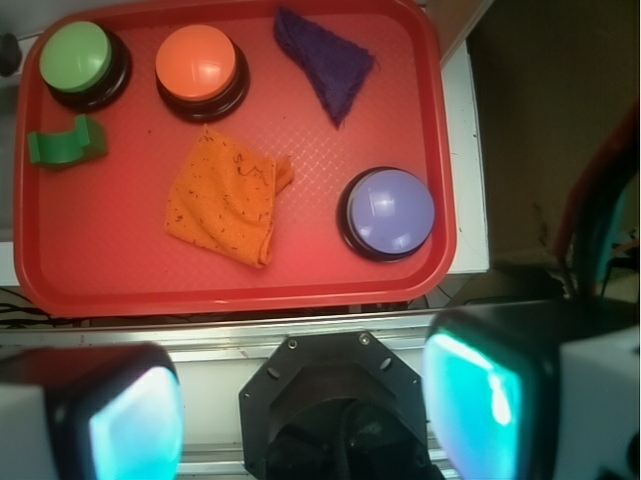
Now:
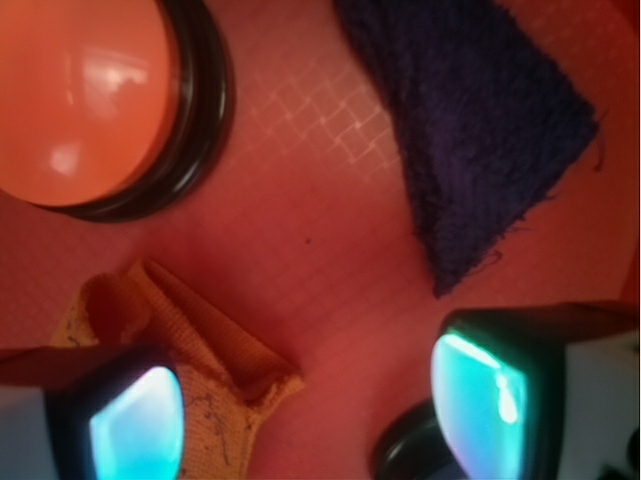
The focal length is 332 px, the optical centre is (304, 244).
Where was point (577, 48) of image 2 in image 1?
[361, 36]
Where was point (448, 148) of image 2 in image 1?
[321, 70]
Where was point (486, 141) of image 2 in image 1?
[333, 66]
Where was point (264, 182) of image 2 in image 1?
[264, 98]
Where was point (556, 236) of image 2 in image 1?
[376, 97]
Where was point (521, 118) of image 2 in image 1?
[343, 58]
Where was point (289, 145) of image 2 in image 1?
[270, 85]
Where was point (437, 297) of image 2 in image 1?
[337, 129]
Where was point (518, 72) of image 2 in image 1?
[338, 46]
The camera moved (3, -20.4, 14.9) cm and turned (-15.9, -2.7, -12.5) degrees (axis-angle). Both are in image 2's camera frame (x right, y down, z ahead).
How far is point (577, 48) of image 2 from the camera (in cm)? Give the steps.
Same point in image 1: (361, 36)
Lens distortion: too large to triangulate
Depth ≈ 10.3 cm
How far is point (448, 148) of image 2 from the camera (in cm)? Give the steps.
Same point in image 1: (321, 70)
Lens distortion: small
Corrected for the turn = (321, 70) rotated by (15.9, 2.7, 12.5) degrees = (400, -60)
Parallax in y = -60 − 148 = -208 px
Pixels from centre = -60 − 244 = -304 px
Depth = (focal length × move down − pixels from centre × move ahead) / parallax = (332 × (-20.4) − (-304) × 14.9) / (-208) = (-6772.8 − (-4529.6)) / (-208) = -2243.2 / (-208) = 10.8 cm
